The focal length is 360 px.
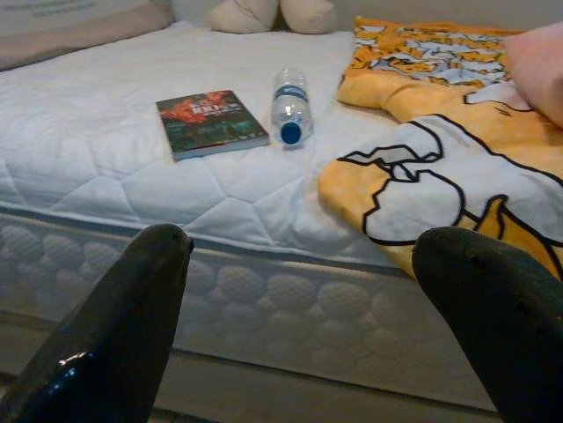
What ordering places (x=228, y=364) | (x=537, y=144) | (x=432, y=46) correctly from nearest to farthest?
(x=537, y=144) < (x=228, y=364) < (x=432, y=46)

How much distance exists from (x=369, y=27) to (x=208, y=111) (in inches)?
38.56

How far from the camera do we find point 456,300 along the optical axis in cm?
8.4

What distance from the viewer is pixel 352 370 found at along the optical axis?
53.5 cm

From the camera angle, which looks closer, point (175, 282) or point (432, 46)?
point (175, 282)

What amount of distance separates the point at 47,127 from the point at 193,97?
243 millimetres

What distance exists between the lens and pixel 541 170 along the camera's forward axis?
1.269 feet

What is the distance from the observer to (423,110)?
52.8 centimetres

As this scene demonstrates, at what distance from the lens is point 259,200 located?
1.505ft

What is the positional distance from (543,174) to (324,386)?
431mm

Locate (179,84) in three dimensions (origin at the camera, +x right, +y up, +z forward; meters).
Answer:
(-0.218, 0.272, 0.767)

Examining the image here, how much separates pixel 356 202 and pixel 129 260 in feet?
1.205

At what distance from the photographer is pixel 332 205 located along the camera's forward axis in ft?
1.419

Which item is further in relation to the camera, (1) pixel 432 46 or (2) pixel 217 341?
(1) pixel 432 46

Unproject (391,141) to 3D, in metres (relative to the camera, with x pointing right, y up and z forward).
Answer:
(0.144, 0.090, 0.468)

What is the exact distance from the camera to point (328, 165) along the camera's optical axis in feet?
1.506

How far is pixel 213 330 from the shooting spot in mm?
554

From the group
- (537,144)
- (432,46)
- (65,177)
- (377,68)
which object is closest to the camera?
(537,144)

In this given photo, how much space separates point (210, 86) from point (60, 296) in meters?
0.484

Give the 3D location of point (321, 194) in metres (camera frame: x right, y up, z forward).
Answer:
(0.049, 0.020, 0.442)

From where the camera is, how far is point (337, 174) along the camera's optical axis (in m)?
0.446

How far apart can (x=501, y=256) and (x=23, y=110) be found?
778 mm

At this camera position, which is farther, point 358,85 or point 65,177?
point 358,85
